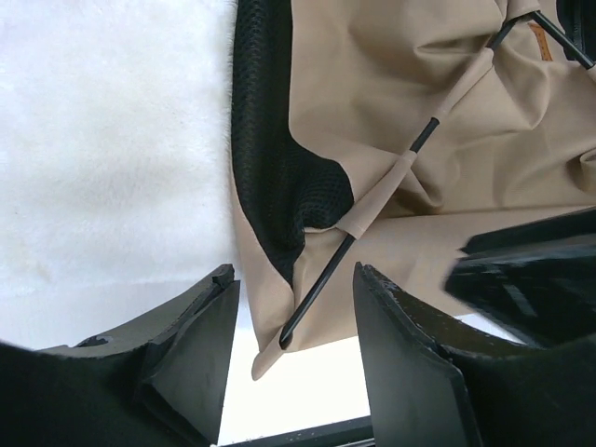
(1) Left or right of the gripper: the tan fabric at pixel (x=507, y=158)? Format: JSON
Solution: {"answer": "right"}
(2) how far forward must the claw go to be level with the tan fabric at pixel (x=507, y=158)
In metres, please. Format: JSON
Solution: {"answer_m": 0.15}
